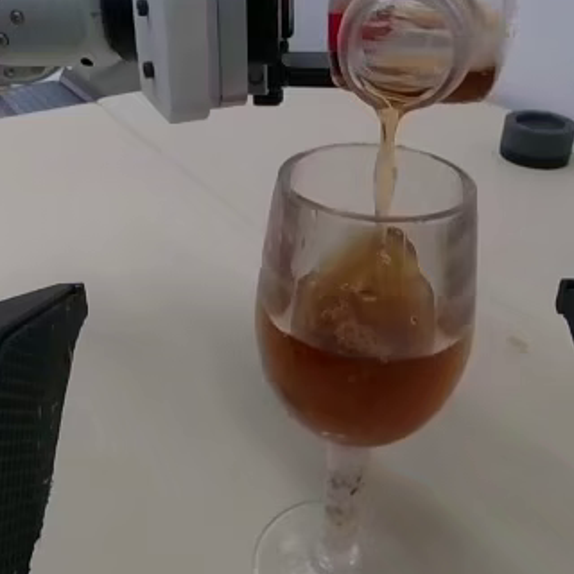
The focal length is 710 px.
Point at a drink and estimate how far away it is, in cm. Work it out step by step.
Position in the image: (368, 379)
Edges: (285, 402), (435, 301)
Size in pixels = sqrt((435 - 285)^2 + (402 - 301)^2) = 181 px
Physical size: about 5.5 cm
Depth = focal length * physical size / size in pixels = 710 * 5.5 / 181 = 21.6 cm
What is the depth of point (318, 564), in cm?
29.0
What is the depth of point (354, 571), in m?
0.288
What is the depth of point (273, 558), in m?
0.293
